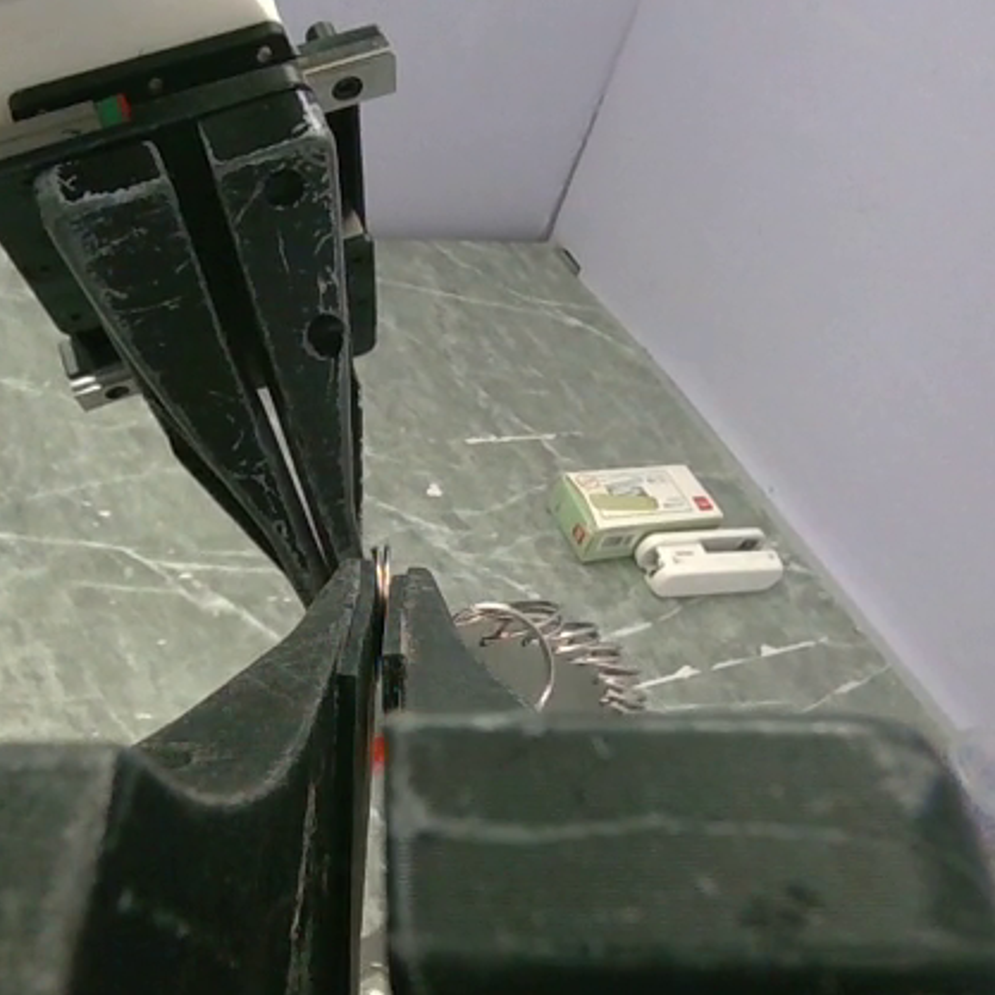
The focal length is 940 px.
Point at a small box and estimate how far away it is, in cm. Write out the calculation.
Position in the image: (607, 511)
Opposite edges: (556, 520), (712, 498)
Span in the image = √((712 - 556)² + (520 - 498)²) = 158 px
Actual span ≈ 11.7 cm
Depth = focal length × actual span / span in the image = 940 × 11.7 / 158 = 69.6 cm
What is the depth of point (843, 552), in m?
0.717
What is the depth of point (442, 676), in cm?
9.6
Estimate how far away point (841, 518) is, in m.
0.719
